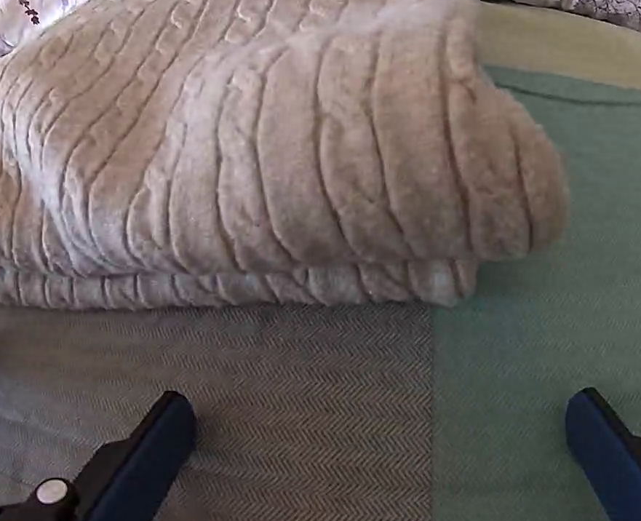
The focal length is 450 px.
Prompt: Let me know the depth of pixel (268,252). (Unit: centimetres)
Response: 11

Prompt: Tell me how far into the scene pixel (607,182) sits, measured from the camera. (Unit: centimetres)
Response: 16

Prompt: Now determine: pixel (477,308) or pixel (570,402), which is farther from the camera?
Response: pixel (477,308)

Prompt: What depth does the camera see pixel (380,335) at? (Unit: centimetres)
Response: 13

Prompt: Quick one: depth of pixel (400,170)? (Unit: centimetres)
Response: 9

